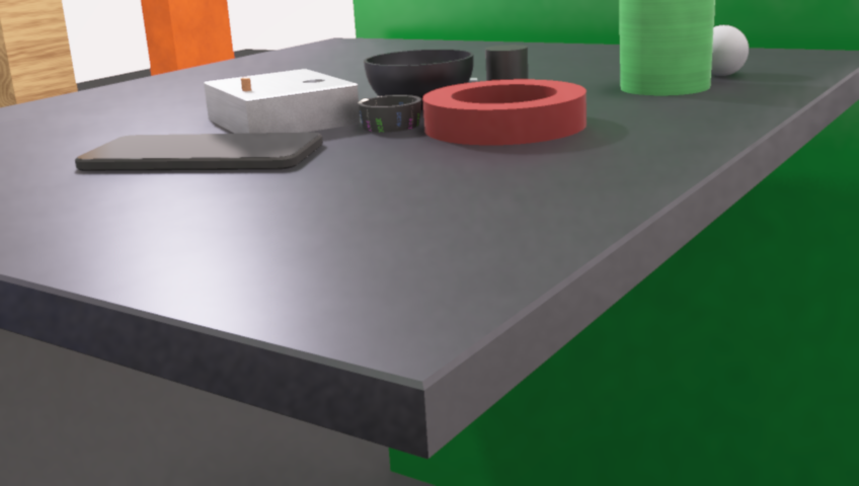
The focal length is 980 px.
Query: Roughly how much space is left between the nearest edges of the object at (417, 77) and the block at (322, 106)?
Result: around 27 mm
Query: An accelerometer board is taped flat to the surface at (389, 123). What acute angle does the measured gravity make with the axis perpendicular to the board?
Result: around 81°
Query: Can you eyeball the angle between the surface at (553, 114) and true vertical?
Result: around 0°
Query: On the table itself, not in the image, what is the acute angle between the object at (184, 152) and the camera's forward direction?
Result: around 78°
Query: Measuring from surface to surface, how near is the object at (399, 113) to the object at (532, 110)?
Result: around 5 mm
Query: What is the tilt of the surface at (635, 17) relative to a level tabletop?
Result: around 89°
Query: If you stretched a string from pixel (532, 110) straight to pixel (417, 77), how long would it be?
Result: around 140 mm
